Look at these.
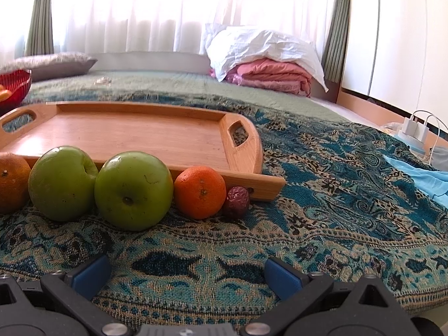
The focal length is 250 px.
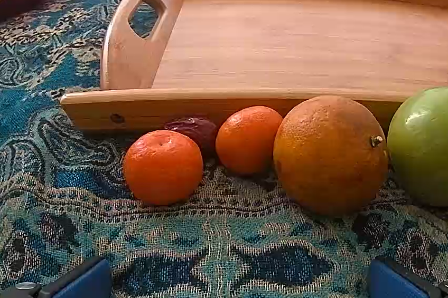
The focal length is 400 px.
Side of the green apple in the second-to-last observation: left.
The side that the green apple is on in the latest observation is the right.
